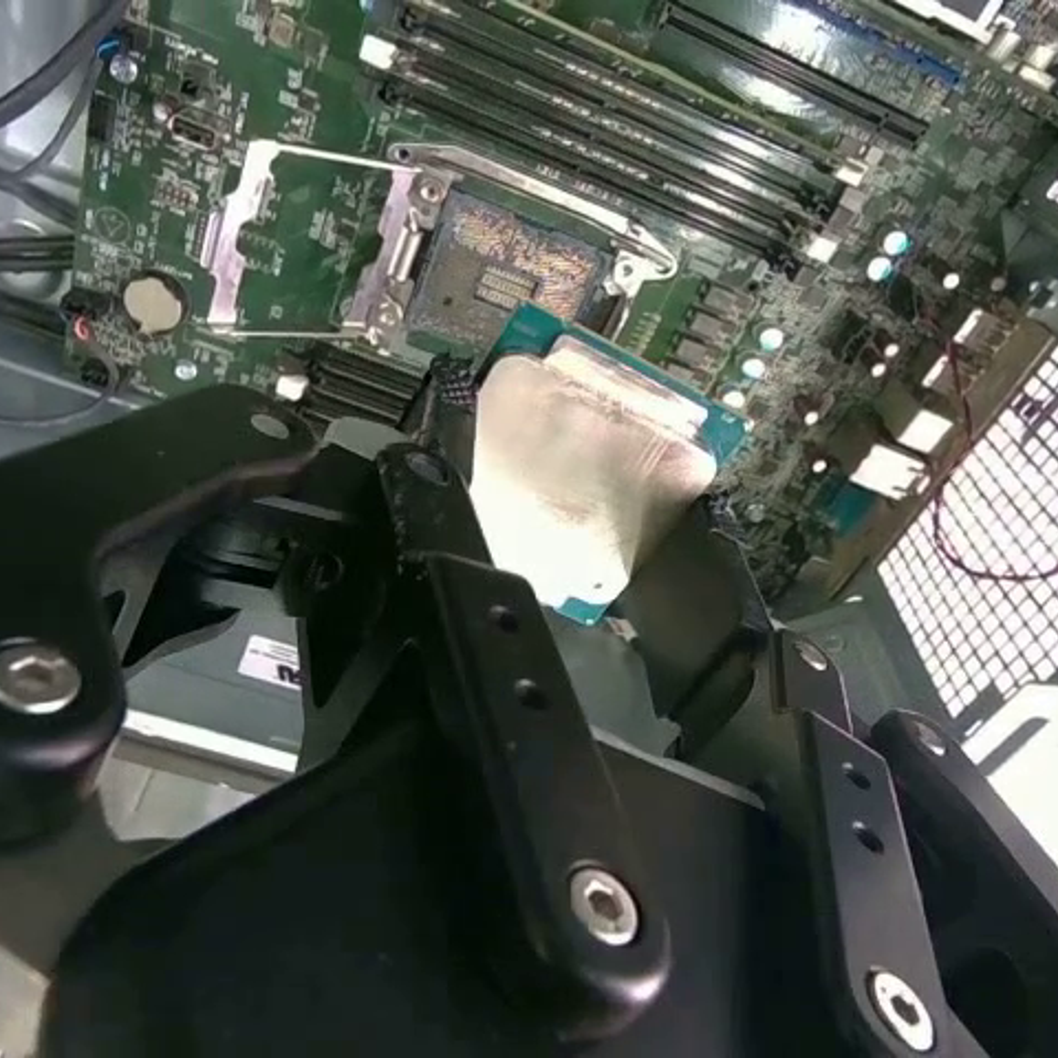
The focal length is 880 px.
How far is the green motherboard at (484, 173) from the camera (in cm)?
28.7
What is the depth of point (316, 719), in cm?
10.3
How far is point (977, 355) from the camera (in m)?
0.298
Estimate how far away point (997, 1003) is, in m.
0.087
